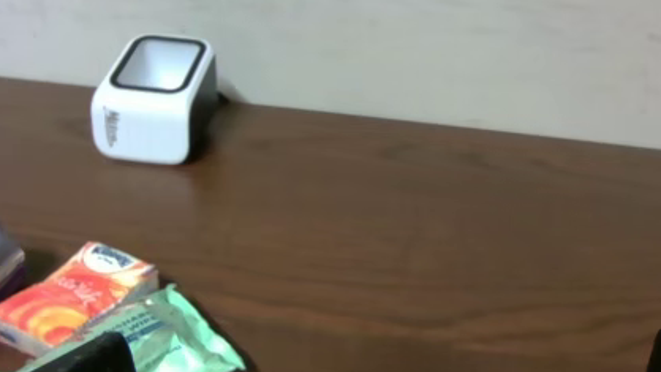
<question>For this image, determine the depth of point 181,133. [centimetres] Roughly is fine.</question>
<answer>46</answer>
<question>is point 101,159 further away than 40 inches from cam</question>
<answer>no</answer>
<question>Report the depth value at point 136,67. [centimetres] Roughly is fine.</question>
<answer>49</answer>
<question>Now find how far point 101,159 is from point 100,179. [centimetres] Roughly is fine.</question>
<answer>4</answer>
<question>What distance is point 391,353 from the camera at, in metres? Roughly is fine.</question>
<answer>0.30</answer>
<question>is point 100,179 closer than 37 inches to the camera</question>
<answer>yes</answer>
